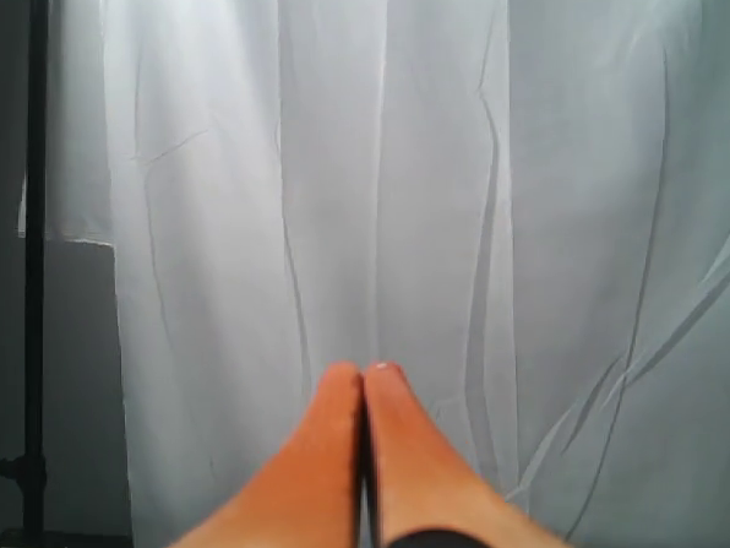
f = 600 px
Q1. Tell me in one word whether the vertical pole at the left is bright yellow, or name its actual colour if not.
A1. Black

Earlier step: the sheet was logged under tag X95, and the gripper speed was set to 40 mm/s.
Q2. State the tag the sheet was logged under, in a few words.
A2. Tag X95

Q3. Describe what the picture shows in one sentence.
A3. Two orange gripper fingers point toward a creased, pale sheet hanging like a curtain, with a dark vertical pole at the left.

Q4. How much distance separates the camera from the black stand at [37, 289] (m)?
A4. 0.673

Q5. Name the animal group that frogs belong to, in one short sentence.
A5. Frogs are amphibians.

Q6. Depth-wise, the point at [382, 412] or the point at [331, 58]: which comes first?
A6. point at [382, 412]

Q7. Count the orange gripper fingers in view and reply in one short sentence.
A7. There are two orange gripper fingers.

